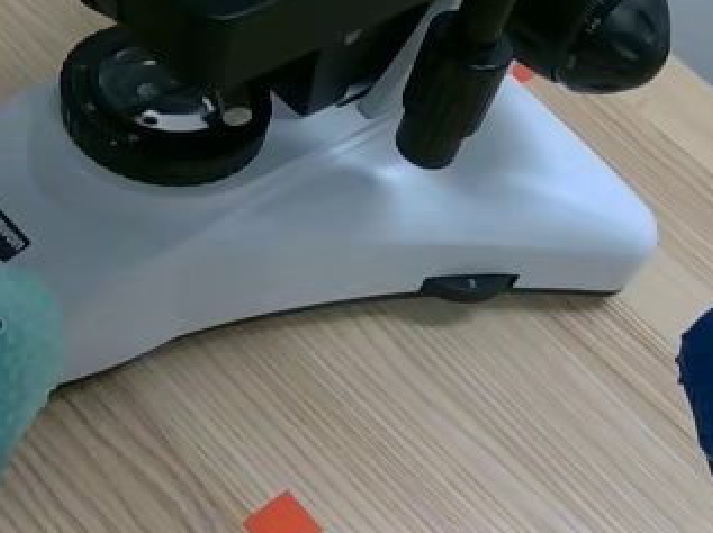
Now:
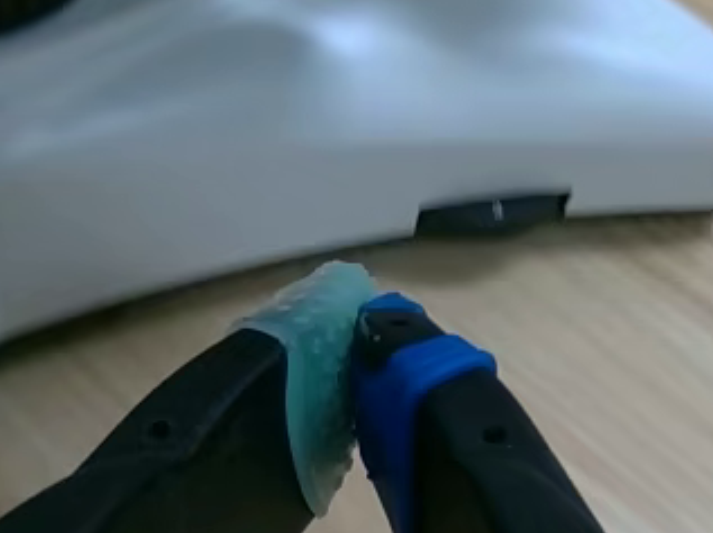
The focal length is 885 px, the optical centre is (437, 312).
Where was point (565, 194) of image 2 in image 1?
[515, 276]
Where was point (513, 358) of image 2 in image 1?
[469, 375]
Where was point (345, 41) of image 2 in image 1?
[396, 181]
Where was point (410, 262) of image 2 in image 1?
[413, 309]
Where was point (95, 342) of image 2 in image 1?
[217, 343]
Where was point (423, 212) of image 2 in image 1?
[426, 280]
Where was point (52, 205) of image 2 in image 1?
[228, 270]
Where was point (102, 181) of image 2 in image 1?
[256, 258]
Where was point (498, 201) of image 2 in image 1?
[472, 277]
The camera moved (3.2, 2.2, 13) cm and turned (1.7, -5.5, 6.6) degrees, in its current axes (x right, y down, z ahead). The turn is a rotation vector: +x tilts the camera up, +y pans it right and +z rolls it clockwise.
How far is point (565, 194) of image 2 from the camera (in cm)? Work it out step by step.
In image 1: (515, 276)
Lens distortion: small
With the camera's turn undone = (515, 276) rotated by (-1.7, 5.5, -6.6) degrees = (598, 288)
Shift in y = 288 - 194 = 94 px
Pixels from centre = 288 - 312 = -24 px
Depth = (focal length * move down - pixels from centre * move ahead) / shift = (885 * 2.2 - (-24) * 13) / 94 = (1947 - (-312)) / 94 = 2259 / 94 = 24.0 cm
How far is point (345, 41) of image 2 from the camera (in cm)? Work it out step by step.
In image 1: (396, 181)
Lens distortion: small
With the camera's turn undone = (396, 181) rotated by (-1.7, 5.5, -6.6) degrees = (468, 208)
Shift in y = 208 - 41 = 167 px
Pixels from centre = 208 - 312 = -104 px
Depth = (focal length * move down - pixels from centre * move ahead) / shift = (885 * 2.2 - (-104) * 13) / 167 = (1947 - (-1352)) / 167 = 3299 / 167 = 19.8 cm
